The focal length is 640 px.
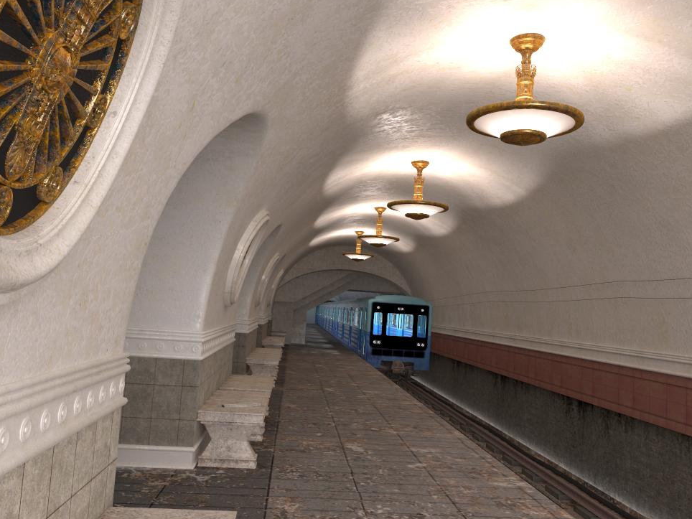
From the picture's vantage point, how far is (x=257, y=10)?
2.97 m

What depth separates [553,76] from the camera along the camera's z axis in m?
6.34

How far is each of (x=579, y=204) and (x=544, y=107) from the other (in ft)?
14.0

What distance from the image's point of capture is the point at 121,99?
2.07 metres

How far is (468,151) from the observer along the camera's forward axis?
9.44 meters

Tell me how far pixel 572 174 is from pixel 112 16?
760 centimetres

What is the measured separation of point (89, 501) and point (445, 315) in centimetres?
1764

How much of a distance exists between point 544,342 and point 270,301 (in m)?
9.37

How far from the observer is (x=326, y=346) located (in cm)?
2605

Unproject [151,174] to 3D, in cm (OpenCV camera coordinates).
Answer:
(-88, -38, 289)

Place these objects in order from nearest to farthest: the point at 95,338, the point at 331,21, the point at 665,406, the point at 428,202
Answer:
the point at 95,338 < the point at 331,21 < the point at 665,406 < the point at 428,202

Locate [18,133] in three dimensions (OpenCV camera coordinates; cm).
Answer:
(-80, -31, 156)

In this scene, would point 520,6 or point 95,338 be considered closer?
point 95,338

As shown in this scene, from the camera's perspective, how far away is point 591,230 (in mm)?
9179

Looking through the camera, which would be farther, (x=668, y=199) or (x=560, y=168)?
(x=560, y=168)

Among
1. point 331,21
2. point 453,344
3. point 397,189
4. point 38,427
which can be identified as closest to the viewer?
point 38,427

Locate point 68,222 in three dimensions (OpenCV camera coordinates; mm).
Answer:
(-832, -112, 1920)

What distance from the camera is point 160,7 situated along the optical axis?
1.96 metres

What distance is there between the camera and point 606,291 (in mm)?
9460

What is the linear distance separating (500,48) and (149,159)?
4104mm

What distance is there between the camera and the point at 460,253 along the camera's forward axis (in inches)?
621

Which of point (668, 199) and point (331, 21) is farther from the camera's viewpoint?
point (668, 199)

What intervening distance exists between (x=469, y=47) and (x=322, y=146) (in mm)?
2186
